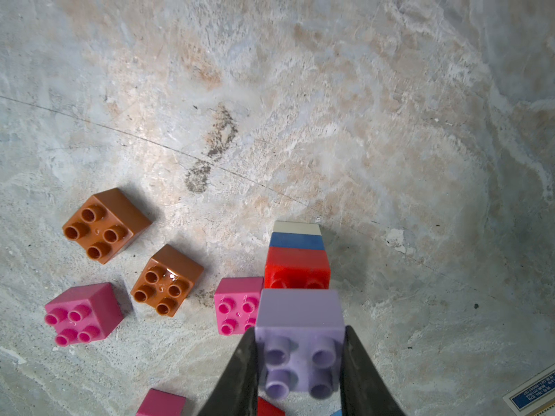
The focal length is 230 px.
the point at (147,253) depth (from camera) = 7 inches
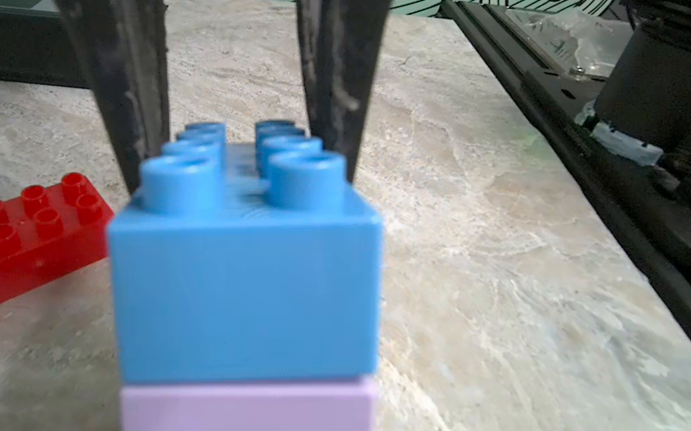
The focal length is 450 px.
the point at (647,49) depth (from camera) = 11 inches
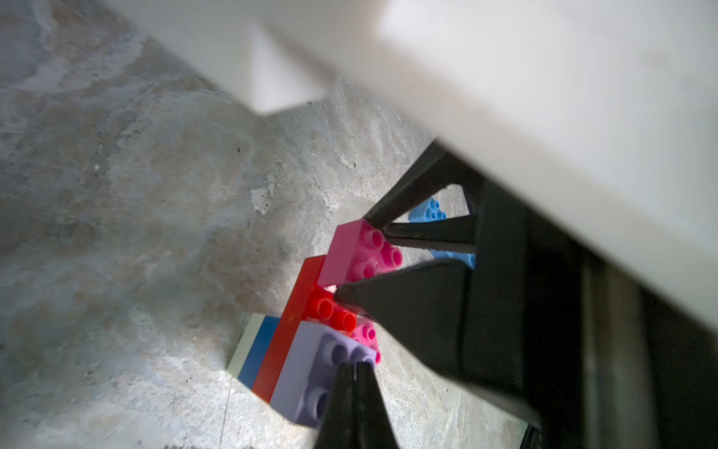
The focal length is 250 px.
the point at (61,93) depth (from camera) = 5 inches
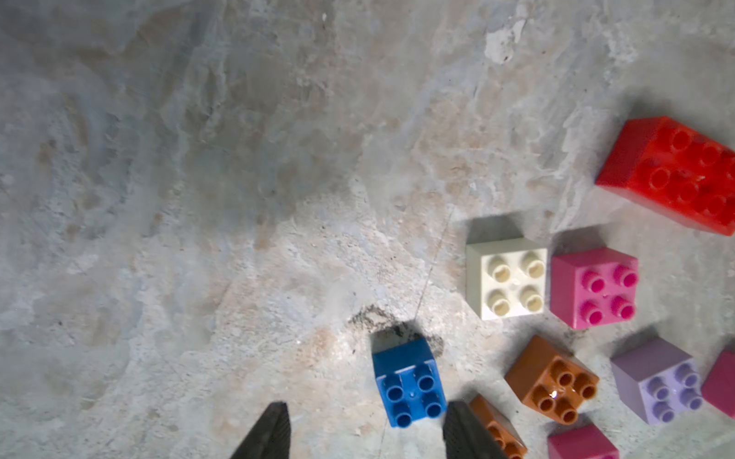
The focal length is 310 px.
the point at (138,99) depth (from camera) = 6 inches
